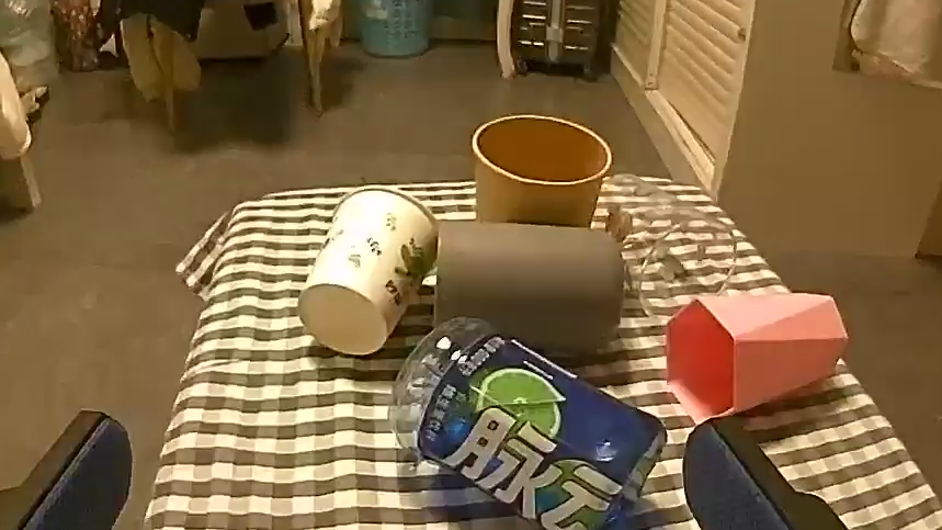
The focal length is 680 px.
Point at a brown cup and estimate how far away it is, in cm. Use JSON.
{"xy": [560, 157], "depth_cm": 44.4}
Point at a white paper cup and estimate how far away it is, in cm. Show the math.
Pixel: (377, 251)
Opposite edges: (337, 352), (402, 194)
Size in pixels = √((402 − 337)² + (352 − 194)²) = 171 px
True size ≈ 9.9 cm
Depth = focal length × true size ÷ size in pixels = 680 × 9.9 ÷ 171 = 39.4 cm
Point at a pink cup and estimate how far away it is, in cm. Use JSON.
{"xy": [737, 350], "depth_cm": 29.5}
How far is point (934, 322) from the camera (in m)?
1.135
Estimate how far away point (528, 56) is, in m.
2.391
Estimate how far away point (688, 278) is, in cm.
43.9
